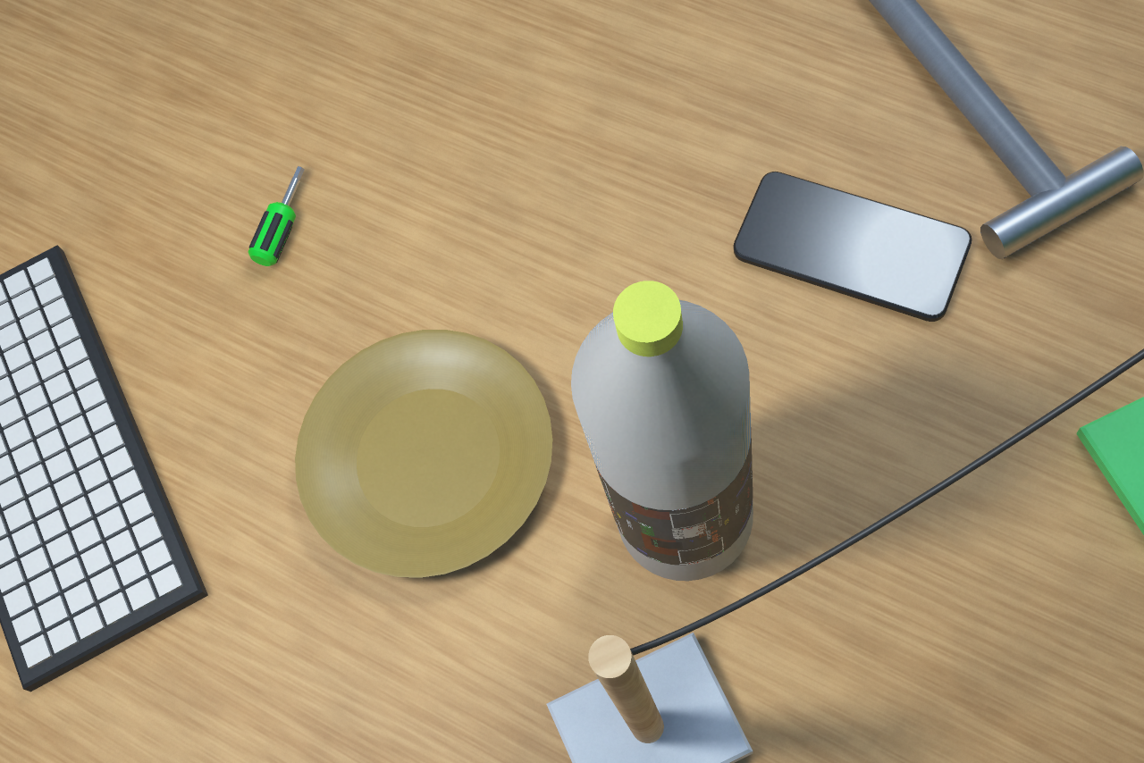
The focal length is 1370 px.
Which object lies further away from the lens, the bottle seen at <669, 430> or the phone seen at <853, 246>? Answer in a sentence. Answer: Of the bottle seen at <669, 430> and the phone seen at <853, 246>, the more distant from the viewpoint is the phone.
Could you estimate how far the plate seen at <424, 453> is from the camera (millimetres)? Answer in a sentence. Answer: From the lens, the plate seen at <424, 453> is about 925 mm away.
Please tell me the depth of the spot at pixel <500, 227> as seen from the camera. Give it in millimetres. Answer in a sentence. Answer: Along the camera's viewing axis, the spot at pixel <500, 227> is 988 mm out.
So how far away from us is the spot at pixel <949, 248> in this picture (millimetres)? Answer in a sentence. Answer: From the lens, the spot at pixel <949, 248> is about 927 mm away.
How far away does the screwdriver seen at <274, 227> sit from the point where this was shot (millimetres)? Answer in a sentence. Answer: The screwdriver seen at <274, 227> appears at a camera distance of 987 mm.
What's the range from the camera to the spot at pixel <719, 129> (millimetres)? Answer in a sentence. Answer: The depth at the spot at pixel <719, 129> is 995 mm.
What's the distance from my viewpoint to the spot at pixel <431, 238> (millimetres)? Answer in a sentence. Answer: The estimated depth of the spot at pixel <431, 238> from the camera is 992 mm.
